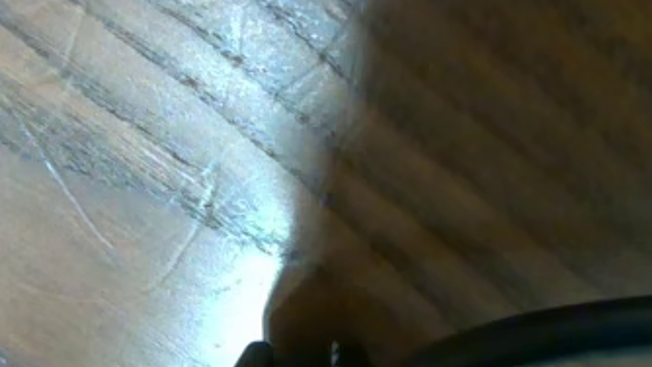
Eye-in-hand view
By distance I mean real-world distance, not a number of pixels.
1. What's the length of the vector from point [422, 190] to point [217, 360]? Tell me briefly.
Roughly 4.5 centimeters in a straight line.
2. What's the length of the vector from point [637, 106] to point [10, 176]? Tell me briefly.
Roughly 8.5 centimeters in a straight line.
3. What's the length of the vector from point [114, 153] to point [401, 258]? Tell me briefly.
Roughly 4.2 centimeters in a straight line.
